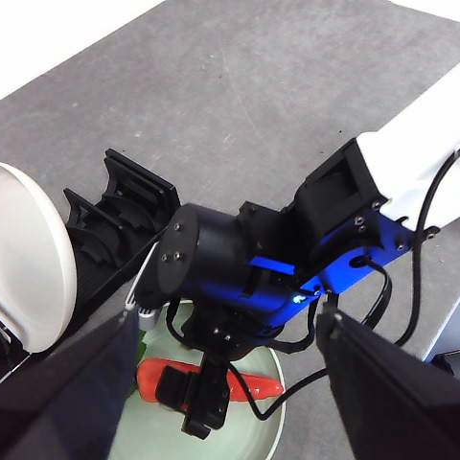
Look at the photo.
Q: Does the hand have to go higher or lower in its camera image to point at the carrot located at (255, 385)?
A: down
Q: distance from fingertips to the cream-white plate located at (11, 254) (metres)?
A: 0.424 metres
Q: Where does the carrot located at (255, 385) sit laterally compared with the fingertips (metres)?
A: right by 0.024 metres
Q: How far in the gripper's pointing direction does the carrot located at (255, 385) lie beyond the fingertips (metres)?
A: 0.216 metres
